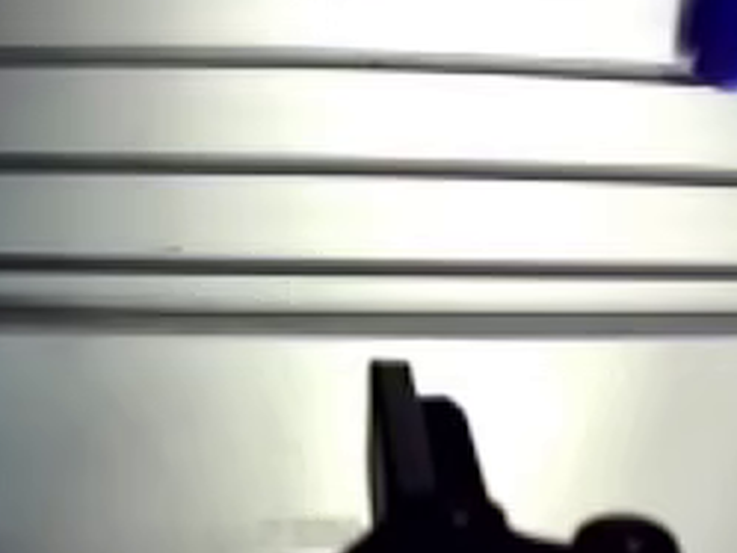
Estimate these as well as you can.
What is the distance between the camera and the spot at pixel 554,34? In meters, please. Approximately 0.495 meters
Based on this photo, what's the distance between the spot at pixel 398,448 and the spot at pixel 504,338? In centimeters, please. Approximately 41.1 centimeters
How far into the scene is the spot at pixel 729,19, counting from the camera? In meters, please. Approximately 0.463 meters
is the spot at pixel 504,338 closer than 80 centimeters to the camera Yes
